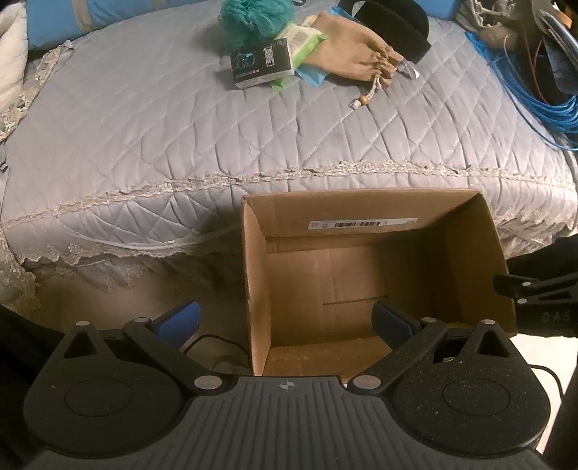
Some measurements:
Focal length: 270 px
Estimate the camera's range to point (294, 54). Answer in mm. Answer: 281 millimetres
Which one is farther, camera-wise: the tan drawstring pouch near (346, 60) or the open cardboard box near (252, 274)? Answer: the tan drawstring pouch
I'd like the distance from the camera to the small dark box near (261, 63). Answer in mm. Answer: 267 millimetres
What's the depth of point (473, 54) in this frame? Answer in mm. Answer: 404 millimetres
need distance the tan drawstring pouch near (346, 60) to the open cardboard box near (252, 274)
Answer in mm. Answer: 295 millimetres
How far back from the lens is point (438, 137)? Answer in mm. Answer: 298 millimetres
